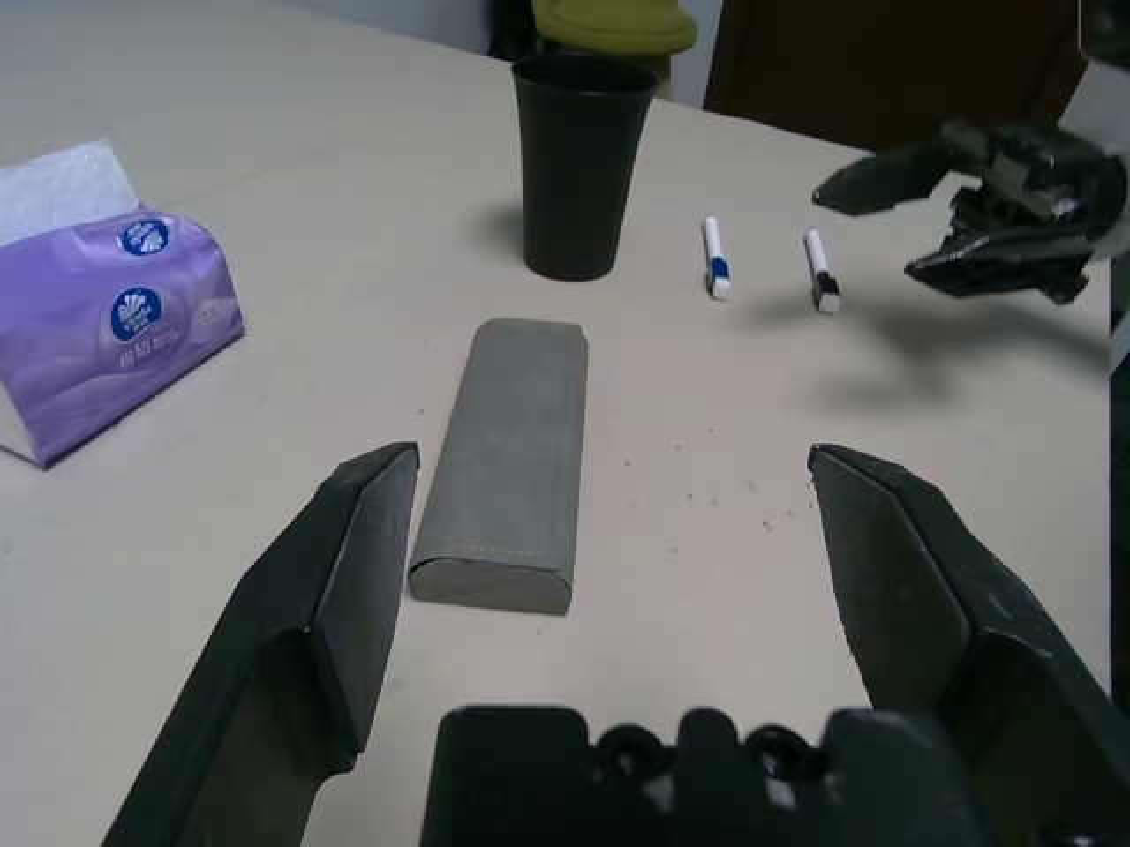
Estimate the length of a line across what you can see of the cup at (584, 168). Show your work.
Real span ≈ 13.0 cm
Opposite edges: (584, 55), (584, 279)
Apparent span = 279 - 55 = 224 px
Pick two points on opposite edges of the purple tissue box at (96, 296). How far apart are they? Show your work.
Real span ≈ 8.2 cm
Opposite edges: (77, 227), (129, 410)
Apparent span = sqrt((129 - 77)^2 + (410 - 227)^2) = 190 px
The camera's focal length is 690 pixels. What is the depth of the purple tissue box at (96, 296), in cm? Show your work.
Depth = focal length * real span / apparent span = 690 * 8.2 / 190 = 29.8 cm
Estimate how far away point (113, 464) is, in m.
0.29
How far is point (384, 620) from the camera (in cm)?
10.3
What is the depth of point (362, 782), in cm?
20.2
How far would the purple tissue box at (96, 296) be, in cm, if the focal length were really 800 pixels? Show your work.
Depth = focal length * real span / apparent span = 800 * 8.2 / 190 = 34.5 cm
